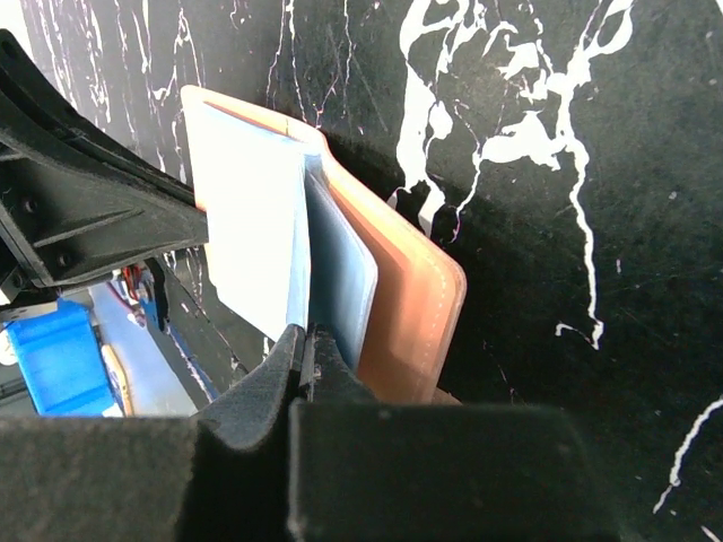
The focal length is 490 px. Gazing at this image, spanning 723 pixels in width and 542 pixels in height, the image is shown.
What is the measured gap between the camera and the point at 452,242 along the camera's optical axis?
0.133m

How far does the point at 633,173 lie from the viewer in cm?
9.4

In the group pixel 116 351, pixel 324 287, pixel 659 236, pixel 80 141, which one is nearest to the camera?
pixel 659 236

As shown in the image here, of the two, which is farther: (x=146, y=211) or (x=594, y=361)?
(x=146, y=211)

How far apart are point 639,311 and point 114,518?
0.332 feet

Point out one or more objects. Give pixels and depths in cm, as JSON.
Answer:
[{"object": "tan cover", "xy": [404, 304], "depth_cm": 12.1}]

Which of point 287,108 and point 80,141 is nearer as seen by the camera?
point 287,108

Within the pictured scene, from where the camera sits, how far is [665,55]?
85 millimetres

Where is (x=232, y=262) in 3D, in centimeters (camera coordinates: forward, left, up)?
(21.3, 5.7, 0.4)

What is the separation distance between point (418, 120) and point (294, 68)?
2.29 inches

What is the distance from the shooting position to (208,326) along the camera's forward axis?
0.330m

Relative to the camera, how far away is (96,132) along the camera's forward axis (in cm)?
21.5

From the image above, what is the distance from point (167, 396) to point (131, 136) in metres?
0.290

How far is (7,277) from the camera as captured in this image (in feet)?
0.668

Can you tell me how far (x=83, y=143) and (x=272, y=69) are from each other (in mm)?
98

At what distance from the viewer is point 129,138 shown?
0.332 meters

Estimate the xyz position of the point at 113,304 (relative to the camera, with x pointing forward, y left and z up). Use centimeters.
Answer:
(59.3, 31.1, -4.2)

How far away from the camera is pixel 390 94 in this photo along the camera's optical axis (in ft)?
0.442
